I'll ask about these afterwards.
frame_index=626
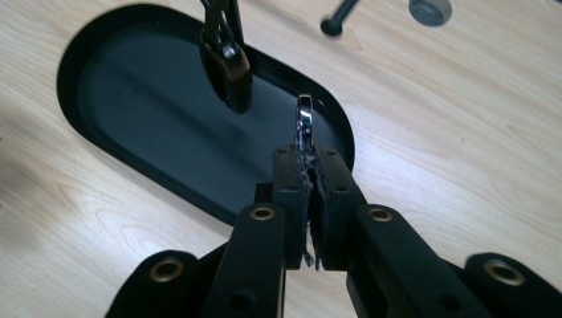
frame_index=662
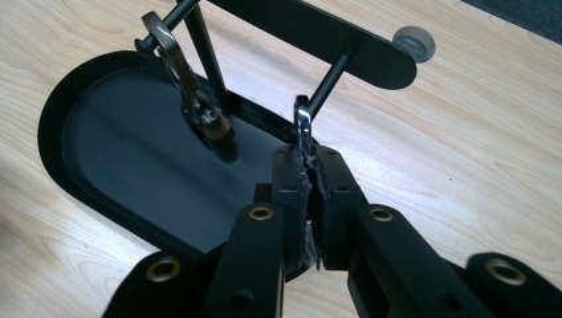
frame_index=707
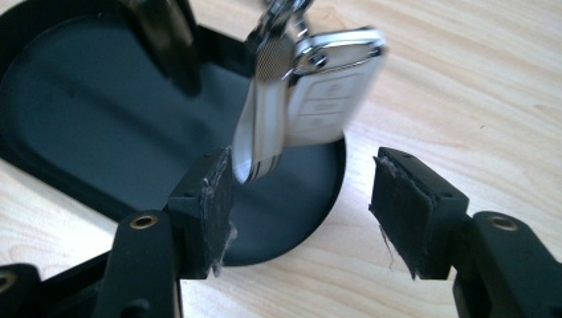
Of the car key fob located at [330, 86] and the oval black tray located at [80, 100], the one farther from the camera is the oval black tray.
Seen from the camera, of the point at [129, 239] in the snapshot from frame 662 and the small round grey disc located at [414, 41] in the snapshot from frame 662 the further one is the small round grey disc located at [414, 41] in the snapshot from frame 662.
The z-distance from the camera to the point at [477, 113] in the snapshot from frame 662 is 31 cm.
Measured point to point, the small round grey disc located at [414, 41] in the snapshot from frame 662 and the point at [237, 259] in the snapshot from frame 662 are 36 cm apart.
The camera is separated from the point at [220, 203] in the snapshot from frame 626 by 28 cm.
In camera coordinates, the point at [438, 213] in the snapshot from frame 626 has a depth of 28 cm.
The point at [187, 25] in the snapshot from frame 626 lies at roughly 30 cm from the camera.
